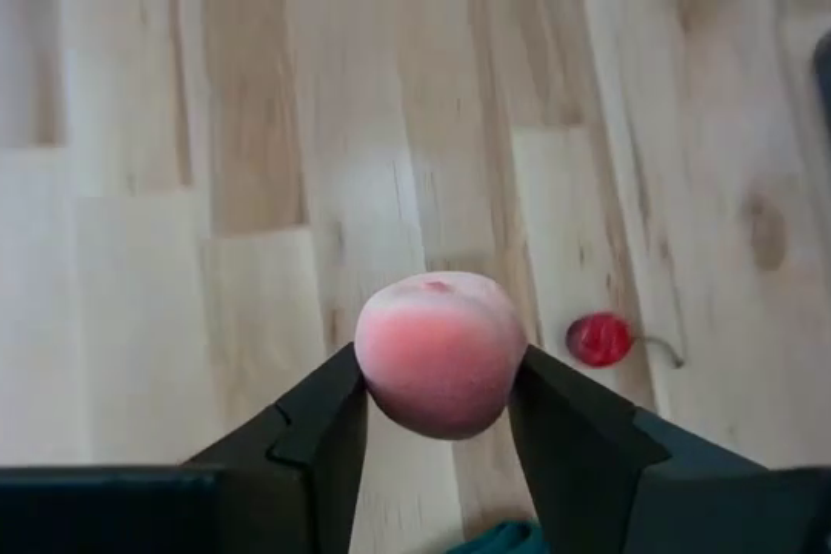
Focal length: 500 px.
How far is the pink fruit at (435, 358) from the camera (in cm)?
9.0
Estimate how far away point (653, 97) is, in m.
0.221
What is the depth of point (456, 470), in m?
0.196
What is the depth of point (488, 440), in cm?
19.8
